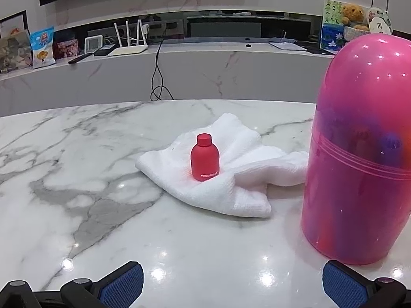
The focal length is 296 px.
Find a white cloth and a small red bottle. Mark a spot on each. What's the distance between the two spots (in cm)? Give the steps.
White cloth: at (233, 175), depth ≈ 23.7 cm
Small red bottle: at (204, 162), depth ≈ 25.8 cm
Gap in the image plane ≈ 2.9 cm
Depth gap = 25.8 − 23.7 = 2.1 cm
Straight-line distance = √(gap in the image plane² + depth gap²) = √(2.9² + 2.1²) = 3.6 cm
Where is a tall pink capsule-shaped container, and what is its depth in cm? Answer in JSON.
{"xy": [371, 152], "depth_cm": 14.7}
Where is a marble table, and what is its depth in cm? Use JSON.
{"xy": [36, 187], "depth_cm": 27.2}
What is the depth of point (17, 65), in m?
1.418
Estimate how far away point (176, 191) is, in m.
0.254
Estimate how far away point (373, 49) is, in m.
0.133
